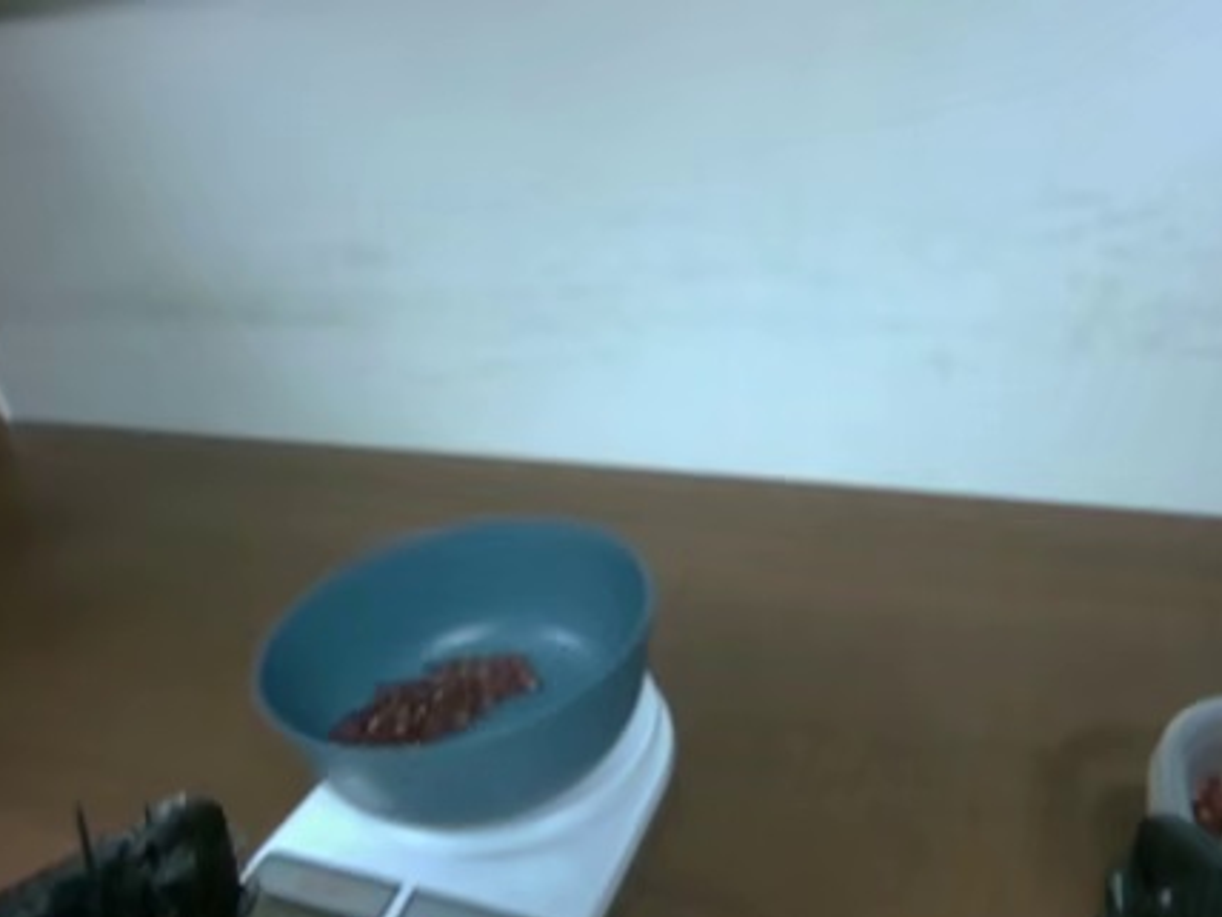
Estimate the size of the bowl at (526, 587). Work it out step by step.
Physical size ~ 16.3 cm
Edge pixels: (258, 672), (643, 672)
Apparent size = 643 - 258 = 385 px
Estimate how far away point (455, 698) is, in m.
0.443
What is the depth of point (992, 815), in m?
0.411
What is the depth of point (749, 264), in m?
0.645
